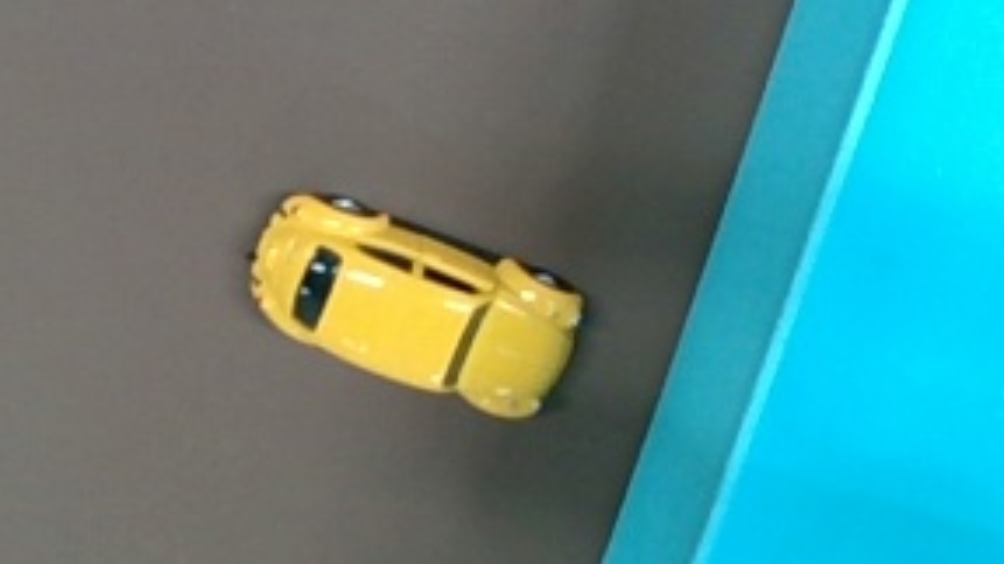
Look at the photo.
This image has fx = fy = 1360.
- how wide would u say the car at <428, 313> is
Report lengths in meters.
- It measures about 0.047 m.
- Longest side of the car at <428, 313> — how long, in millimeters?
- Estimated 103 mm.
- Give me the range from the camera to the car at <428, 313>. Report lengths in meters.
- Close to 0.413 m.
